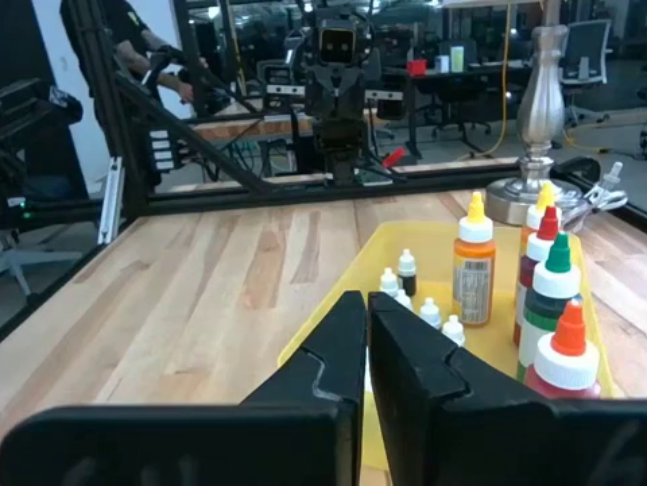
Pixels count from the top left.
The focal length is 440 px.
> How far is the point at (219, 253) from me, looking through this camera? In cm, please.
~59.9 cm
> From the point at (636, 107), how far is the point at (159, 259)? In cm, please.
~540.6 cm
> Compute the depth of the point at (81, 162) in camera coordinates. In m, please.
~2.860 m
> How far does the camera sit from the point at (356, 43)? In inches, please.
~21.6 in
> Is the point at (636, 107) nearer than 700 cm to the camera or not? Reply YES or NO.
YES
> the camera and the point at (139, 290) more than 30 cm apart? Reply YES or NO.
YES
